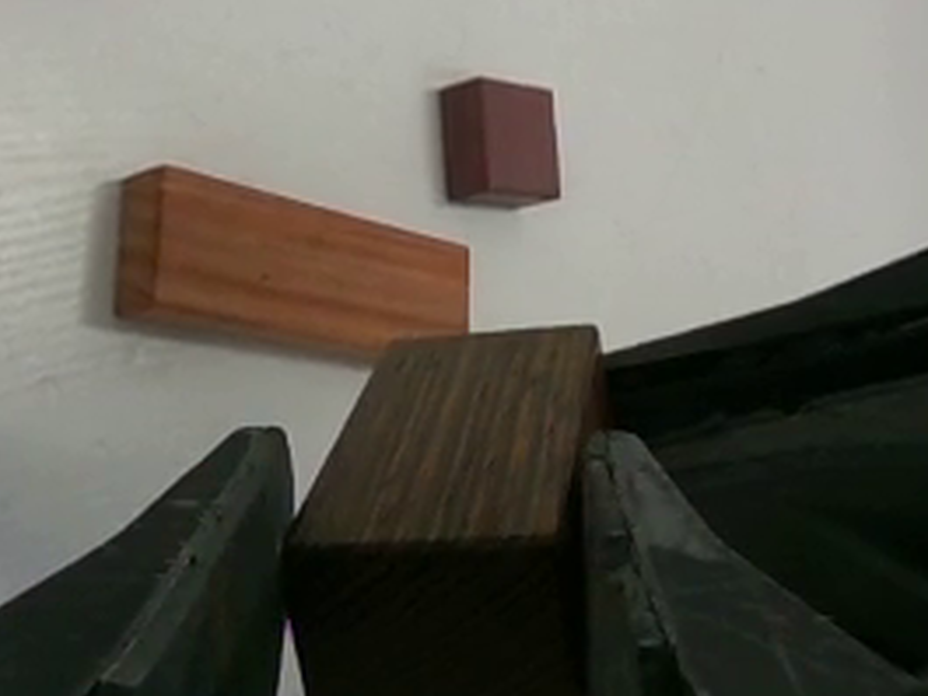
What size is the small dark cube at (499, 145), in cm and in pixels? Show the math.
Actual span ≈ 3.1 cm
Edge pixels: (499, 82), (499, 204)
Span in the image = 204 − 82 = 122 px
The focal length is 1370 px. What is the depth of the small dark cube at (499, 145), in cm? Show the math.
Distance = focal length × actual span ÷ span in the image = 1370 × 3.1 ÷ 122 = 34.8 cm
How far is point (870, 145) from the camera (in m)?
0.521
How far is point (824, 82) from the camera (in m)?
0.498
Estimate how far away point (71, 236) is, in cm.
26.8
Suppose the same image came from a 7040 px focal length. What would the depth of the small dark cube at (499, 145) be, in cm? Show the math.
Distance = focal length × actual span ÷ span in the image = 7040 × 3.1 ÷ 122 = 178.9 cm
